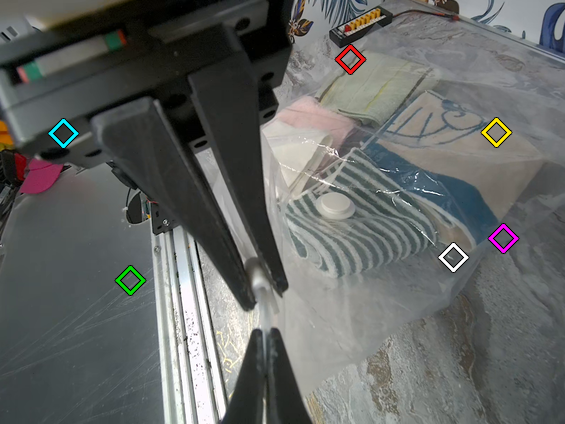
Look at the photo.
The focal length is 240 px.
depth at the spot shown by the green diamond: 42.9 centimeters
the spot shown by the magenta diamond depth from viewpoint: 33.3 centimeters
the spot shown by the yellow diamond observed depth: 40.7 centimeters
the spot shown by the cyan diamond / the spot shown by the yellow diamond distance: 54.4 centimeters
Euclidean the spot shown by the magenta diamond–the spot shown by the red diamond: 48.6 centimeters
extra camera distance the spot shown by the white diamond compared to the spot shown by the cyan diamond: 27.0 centimeters
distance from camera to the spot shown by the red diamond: 59.9 centimeters
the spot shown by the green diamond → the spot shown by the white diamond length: 52.7 centimeters
